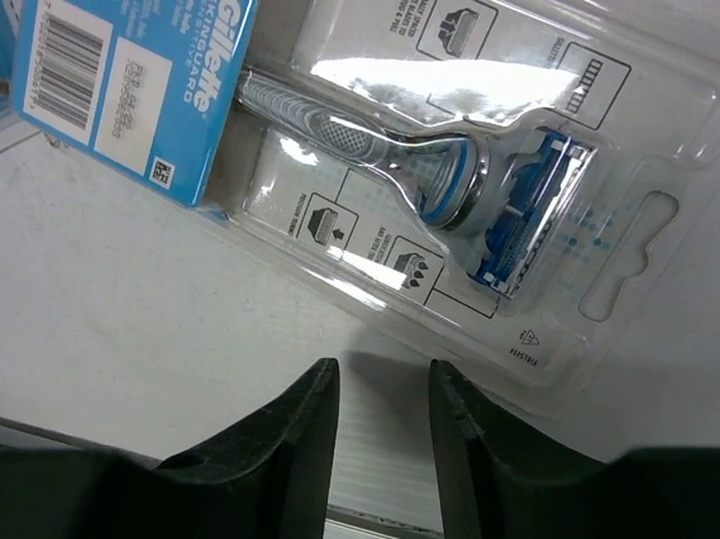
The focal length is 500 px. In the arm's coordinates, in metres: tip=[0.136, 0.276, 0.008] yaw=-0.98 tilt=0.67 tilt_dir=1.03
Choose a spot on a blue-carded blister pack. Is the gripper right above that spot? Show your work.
Blue-carded blister pack: at (128, 79)
Where the gripper would land: (383, 356)
Offset right in the picture ≈ -0.067 m
Offset up in the picture ≈ 0.081 m
Picture right, in the arm's axes = (cos(yaw), sin(yaw)) = (cos(-0.98), sin(-0.98)) = (0.557, -0.830)
Picture up, in the arm's axes = (-sin(yaw), cos(yaw)) = (0.830, 0.557)
Move = offset right * picture right + offset up * picture up = -0.067 * (0.557, -0.830) + 0.081 * (0.830, 0.557) = (0.030, 0.101) m
Goal = tip + move = (0.136, 0.276) + (0.030, 0.101) = (0.166, 0.377) m
Distance to move = sqrt(0.030^2 + 0.101^2) = 0.105 m
Lined up (within 0.02 m)? 0.105 >= 0.02, so no
